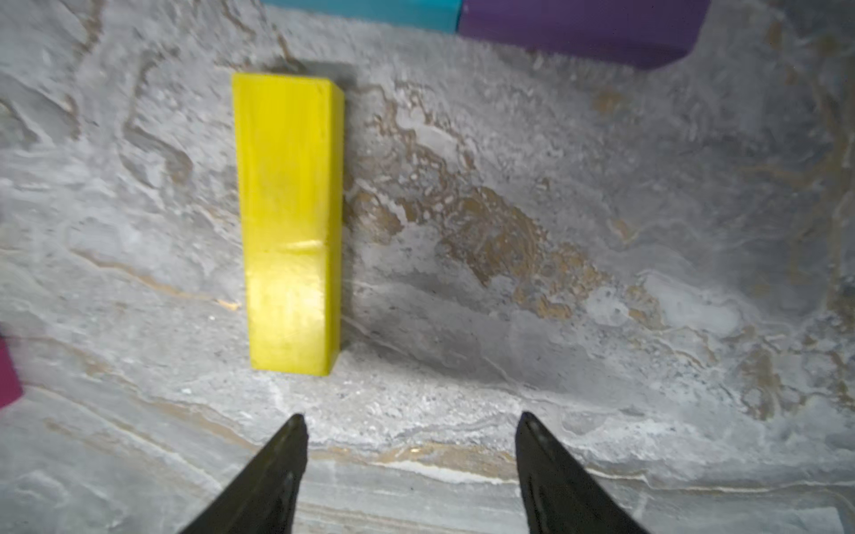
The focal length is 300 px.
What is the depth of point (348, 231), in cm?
10.9
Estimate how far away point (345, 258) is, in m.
0.11
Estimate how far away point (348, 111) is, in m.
0.10
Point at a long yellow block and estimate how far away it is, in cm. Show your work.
Pixel: (289, 221)
Opposite edges: (288, 75), (288, 372)
Size in the image = 372 - 75 = 297 px
Actual size ≈ 8.9 cm
Distance = focal length × actual size / size in the image = 300 × 8.9 / 297 = 9.0 cm
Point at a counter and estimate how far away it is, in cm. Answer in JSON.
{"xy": [554, 232], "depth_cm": 10.6}
